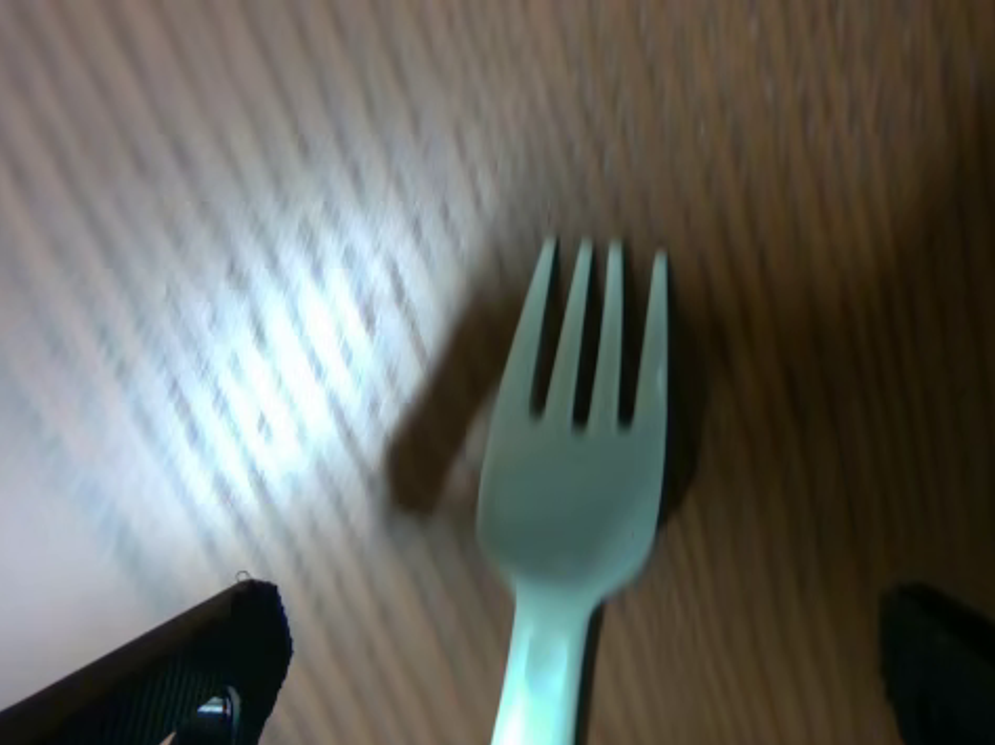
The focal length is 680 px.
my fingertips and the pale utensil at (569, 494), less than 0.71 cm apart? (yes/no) no
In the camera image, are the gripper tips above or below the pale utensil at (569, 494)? below
